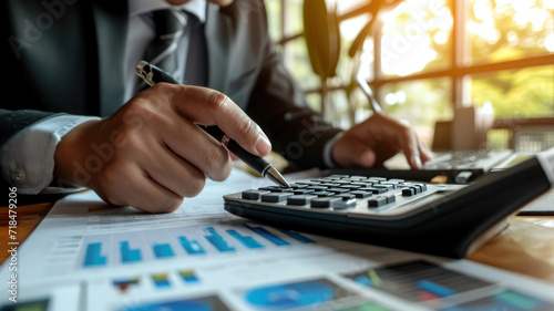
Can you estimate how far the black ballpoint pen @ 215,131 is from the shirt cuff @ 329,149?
About 24.2 cm
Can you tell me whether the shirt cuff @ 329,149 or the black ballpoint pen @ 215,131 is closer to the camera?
The black ballpoint pen
